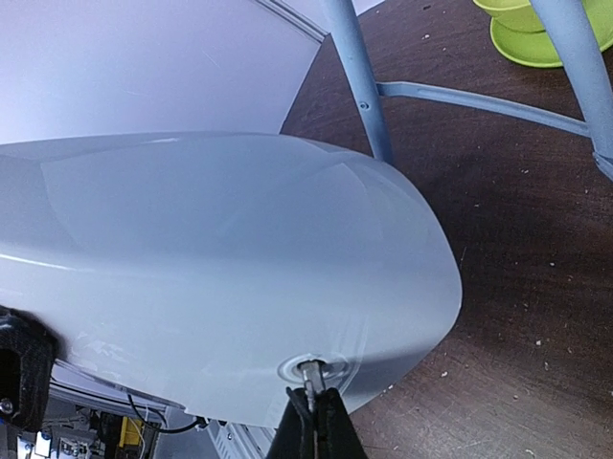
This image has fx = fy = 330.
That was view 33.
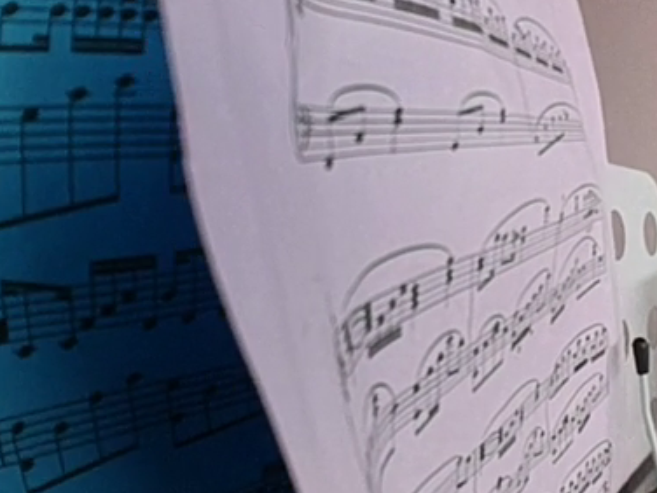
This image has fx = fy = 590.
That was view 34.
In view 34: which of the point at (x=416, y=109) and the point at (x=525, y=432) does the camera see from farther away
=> The point at (x=525, y=432).
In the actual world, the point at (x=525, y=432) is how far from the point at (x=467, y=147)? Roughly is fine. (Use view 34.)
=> 0.07 m.
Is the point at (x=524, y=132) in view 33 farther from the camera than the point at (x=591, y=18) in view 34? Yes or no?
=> No.
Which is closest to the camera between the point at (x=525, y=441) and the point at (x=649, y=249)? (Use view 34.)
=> The point at (x=525, y=441).
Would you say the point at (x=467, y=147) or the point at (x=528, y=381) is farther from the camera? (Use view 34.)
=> The point at (x=528, y=381).
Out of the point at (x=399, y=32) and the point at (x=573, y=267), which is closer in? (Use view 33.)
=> The point at (x=573, y=267).
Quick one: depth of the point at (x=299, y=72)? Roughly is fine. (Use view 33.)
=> 0.72 m.
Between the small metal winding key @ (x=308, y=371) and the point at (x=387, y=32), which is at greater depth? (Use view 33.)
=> The point at (x=387, y=32).
